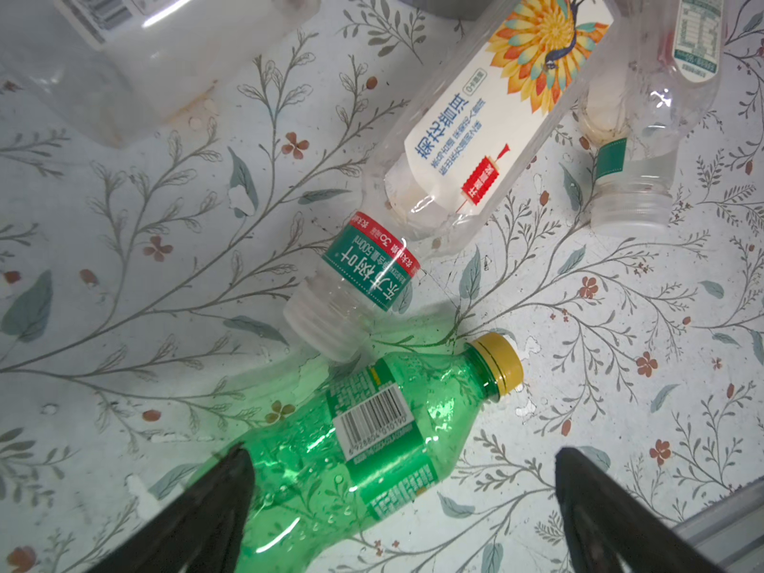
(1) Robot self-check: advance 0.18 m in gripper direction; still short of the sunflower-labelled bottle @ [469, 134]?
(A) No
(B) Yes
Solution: (A) No
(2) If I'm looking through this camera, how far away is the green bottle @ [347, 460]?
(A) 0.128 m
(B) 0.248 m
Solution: (A) 0.128 m
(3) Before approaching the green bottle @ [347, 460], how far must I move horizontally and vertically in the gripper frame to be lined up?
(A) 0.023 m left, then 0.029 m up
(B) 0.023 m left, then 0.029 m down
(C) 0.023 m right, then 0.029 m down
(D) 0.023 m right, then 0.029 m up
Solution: (B) 0.023 m left, then 0.029 m down
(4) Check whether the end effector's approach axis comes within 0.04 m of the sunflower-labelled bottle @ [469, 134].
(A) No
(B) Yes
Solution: (A) No
